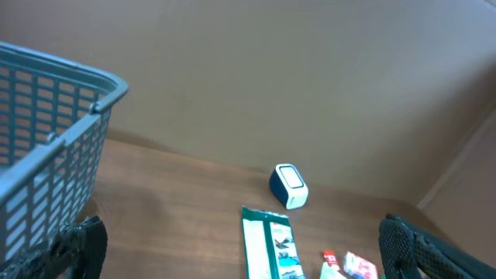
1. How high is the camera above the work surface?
The lens's height over the work surface is 44.8 centimetres.
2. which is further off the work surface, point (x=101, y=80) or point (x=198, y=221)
The one that's higher is point (x=101, y=80).
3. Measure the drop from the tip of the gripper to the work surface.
The fingertips are 38.0 centimetres off the work surface.
